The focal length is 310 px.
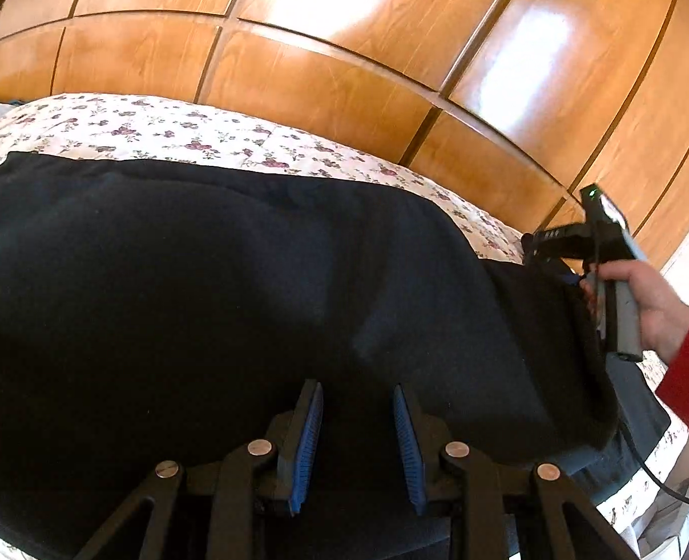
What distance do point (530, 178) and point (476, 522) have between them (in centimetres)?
67.6

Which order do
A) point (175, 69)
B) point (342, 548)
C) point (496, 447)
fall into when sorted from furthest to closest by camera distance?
point (175, 69) > point (496, 447) > point (342, 548)

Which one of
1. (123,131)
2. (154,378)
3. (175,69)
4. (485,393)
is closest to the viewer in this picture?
(154,378)

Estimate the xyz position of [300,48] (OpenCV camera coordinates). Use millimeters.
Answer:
(-73, -371, 390)

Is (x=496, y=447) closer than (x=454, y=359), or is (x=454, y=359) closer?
(x=496, y=447)

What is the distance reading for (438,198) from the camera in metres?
0.443

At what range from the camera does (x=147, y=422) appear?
85 mm

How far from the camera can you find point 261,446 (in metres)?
0.074

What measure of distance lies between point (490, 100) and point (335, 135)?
0.292 metres

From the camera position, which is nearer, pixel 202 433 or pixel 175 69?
pixel 202 433

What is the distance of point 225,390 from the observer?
106 mm

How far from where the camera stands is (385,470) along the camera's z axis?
4.15 inches

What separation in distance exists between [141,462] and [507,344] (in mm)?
207

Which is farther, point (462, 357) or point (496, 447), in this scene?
point (462, 357)

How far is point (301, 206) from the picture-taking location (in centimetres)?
19.1

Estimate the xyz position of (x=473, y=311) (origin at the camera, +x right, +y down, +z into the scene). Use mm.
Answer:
(81, 19, 184)

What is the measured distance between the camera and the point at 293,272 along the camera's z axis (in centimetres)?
15.4

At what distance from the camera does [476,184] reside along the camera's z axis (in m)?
0.558

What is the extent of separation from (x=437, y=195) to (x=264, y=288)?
38.1 centimetres

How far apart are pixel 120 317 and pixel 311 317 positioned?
0.284 ft

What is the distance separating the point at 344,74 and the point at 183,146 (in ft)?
0.990

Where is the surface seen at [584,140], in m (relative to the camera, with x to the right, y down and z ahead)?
(0.518, -0.322, 0.480)

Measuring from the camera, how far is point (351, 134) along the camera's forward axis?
0.491m
